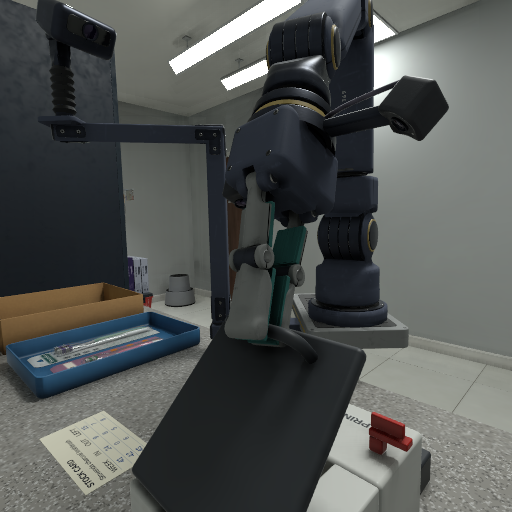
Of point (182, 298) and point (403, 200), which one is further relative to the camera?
point (182, 298)

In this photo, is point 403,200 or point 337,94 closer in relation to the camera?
point 337,94

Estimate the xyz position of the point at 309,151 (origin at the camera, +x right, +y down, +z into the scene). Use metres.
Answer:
(0.036, -0.070, 0.227)

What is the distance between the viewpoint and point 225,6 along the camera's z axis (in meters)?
2.468

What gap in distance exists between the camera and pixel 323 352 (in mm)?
198

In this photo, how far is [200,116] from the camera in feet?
15.978

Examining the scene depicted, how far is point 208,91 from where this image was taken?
4.097 m

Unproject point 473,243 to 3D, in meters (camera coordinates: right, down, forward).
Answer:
(1.684, -0.097, 2.627)

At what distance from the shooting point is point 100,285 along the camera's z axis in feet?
3.324

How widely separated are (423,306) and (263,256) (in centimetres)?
312.3

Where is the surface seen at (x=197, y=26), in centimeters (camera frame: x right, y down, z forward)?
(-46.8, -183.6, 271.6)

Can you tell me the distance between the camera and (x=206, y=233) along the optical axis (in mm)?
5025

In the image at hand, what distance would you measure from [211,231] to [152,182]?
4.466m

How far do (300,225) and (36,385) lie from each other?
463 mm

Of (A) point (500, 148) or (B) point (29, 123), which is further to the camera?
(A) point (500, 148)

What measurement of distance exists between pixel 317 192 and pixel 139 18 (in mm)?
3095

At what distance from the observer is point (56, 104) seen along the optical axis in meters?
0.537

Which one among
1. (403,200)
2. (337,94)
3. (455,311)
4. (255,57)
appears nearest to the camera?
(337,94)

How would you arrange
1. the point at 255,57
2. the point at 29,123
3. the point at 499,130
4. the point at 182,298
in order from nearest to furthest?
the point at 29,123 < the point at 499,130 < the point at 255,57 < the point at 182,298

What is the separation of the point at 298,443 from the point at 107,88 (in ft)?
4.778

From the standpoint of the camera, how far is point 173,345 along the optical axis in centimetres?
63.6

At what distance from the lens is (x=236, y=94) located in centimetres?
421.5

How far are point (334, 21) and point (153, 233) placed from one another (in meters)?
4.761
